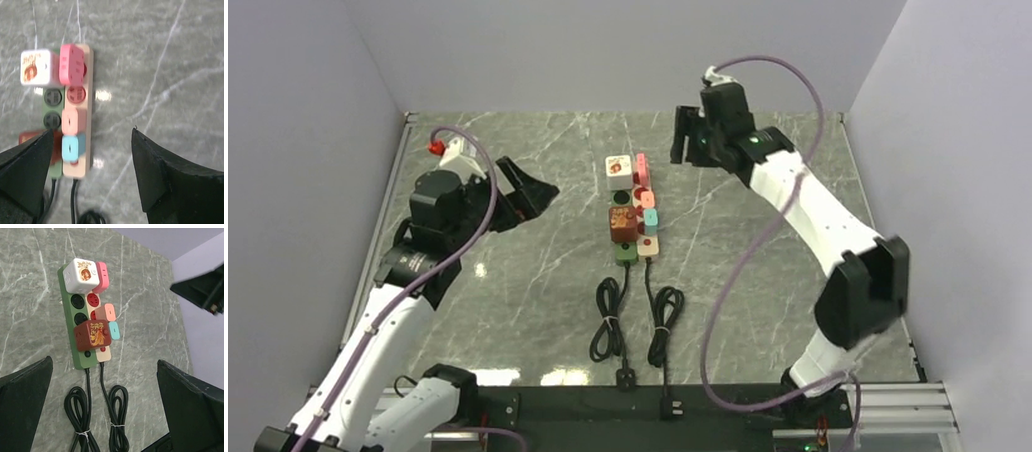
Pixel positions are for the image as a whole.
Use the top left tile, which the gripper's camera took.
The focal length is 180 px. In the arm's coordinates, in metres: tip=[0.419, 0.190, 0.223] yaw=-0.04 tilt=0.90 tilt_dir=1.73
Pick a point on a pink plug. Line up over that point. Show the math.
Pink plug: at (71, 64)
Spot straight below the gripper: (123, 121)
Offset right in the picture ≈ -0.070 m
Offset up in the picture ≈ 0.092 m
Picture right, in the arm's axes = (cos(yaw), sin(yaw)) = (cos(-0.04), sin(-0.04)) = (0.999, -0.040)
Picture up, in the arm's axes = (-sin(yaw), cos(yaw)) = (0.040, 0.999)
Move = offset right × picture right + offset up × picture up = -0.070 × (0.999, -0.040) + 0.092 × (0.040, 0.999) = (-0.066, 0.095) m
Goal = tip + move = (0.419, 0.190) + (-0.066, 0.095) = (0.353, 0.285) m
Length of the move = √((-0.066)² + 0.095²) = 0.116 m
Lined up before moving (within 0.02 m)? 0.116 ≥ 0.02, so no
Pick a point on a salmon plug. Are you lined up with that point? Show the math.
Salmon plug: at (73, 120)
Spot straight below the gripper: (123, 121)
Offset right in the picture ≈ -0.070 m
Offset up in the picture ≈ 0.004 m
Picture right, in the arm's axes = (cos(yaw), sin(yaw)) = (cos(-0.04), sin(-0.04)) = (0.999, -0.040)
Picture up, in the arm's axes = (-sin(yaw), cos(yaw)) = (0.040, 0.999)
Move = offset right × picture right + offset up × picture up = -0.070 × (0.999, -0.040) + 0.004 × (0.040, 0.999) = (-0.070, 0.007) m
Goal = tip + move = (0.419, 0.190) + (-0.070, 0.007) = (0.349, 0.197) m
Length of the move = √((-0.070)² + 0.007²) = 0.070 m
Lined up (within 0.02 m)? 0.070 ≥ 0.02, so no
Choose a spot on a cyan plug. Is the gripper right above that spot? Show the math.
Cyan plug: at (72, 147)
Spot straight below the gripper: (123, 121)
Offset right in the picture ≈ -0.073 m
Offset up in the picture ≈ -0.039 m
Picture right, in the arm's axes = (cos(yaw), sin(yaw)) = (cos(-0.04), sin(-0.04)) = (0.999, -0.040)
Picture up, in the arm's axes = (-sin(yaw), cos(yaw)) = (0.040, 0.999)
Move = offset right × picture right + offset up × picture up = -0.073 × (0.999, -0.040) + (-0.039) × (0.040, 0.999) = (-0.074, -0.036) m
Goal = tip + move = (0.419, 0.190) + (-0.074, -0.036) = (0.345, 0.154) m
Length of the move = √((-0.074)² + (-0.036)²) = 0.082 m
Lined up (within 0.02 m)? 0.082 ≥ 0.02, so no
